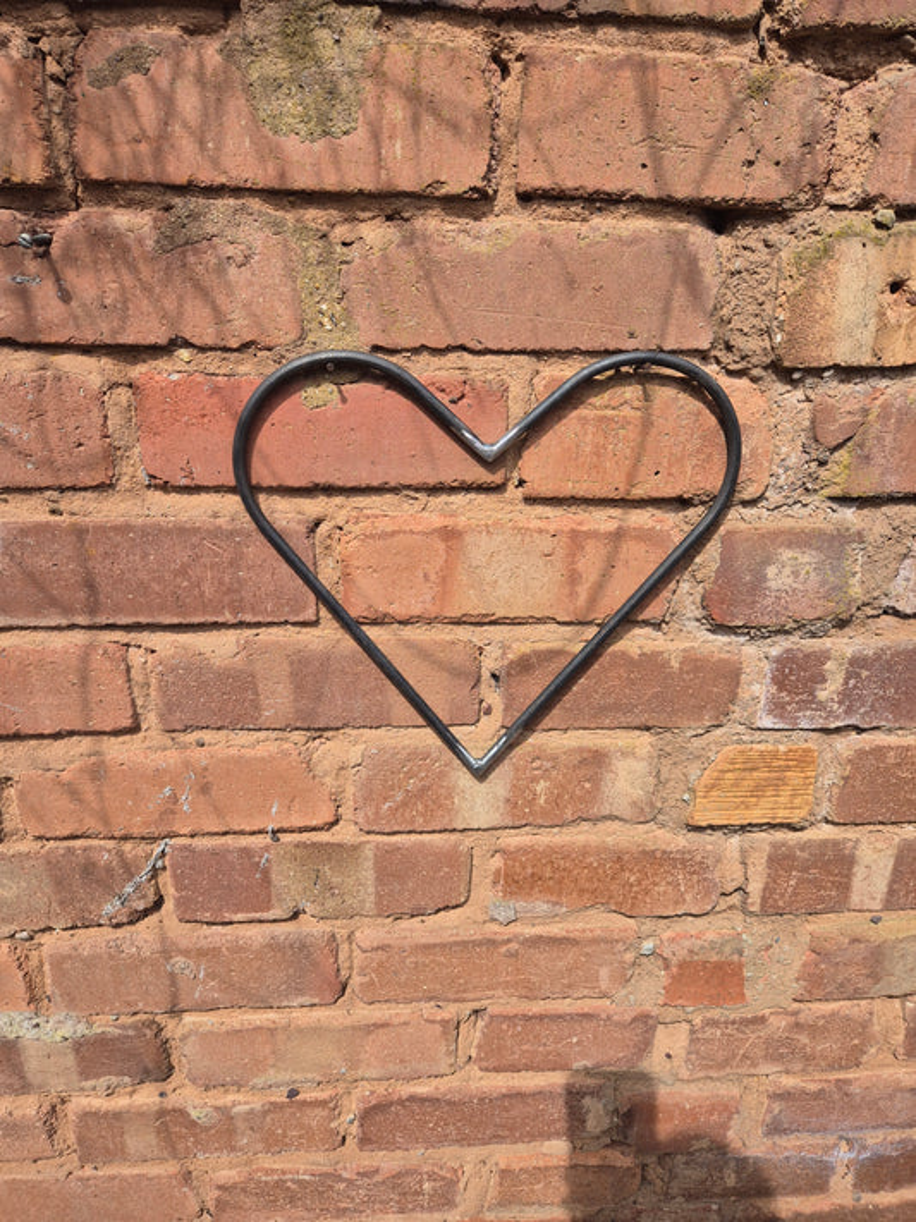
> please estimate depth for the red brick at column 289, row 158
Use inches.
I'd say 19 in.
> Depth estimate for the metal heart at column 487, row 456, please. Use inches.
The depth is 21 in.
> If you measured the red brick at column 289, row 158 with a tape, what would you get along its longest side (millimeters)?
Around 229 mm long.
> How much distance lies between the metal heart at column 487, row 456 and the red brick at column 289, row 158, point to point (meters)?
Roughly 0.20 m in a straight line.
